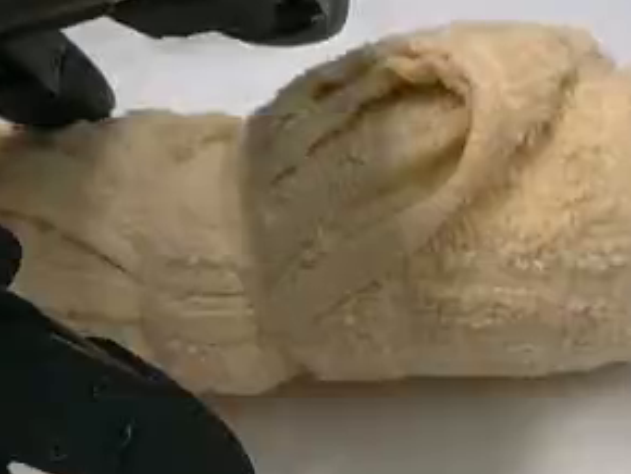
Query: Tell me the distance from the viewpoint to pixel <355, 222>.
Result: Around 147 mm.
Query: Please tell me the depth of pixel <196, 194> as seen from the camera.
Result: Around 158 mm.
Query: Does pixel <138, 242> fall at a range of less than 90 mm from the camera?
Result: No.
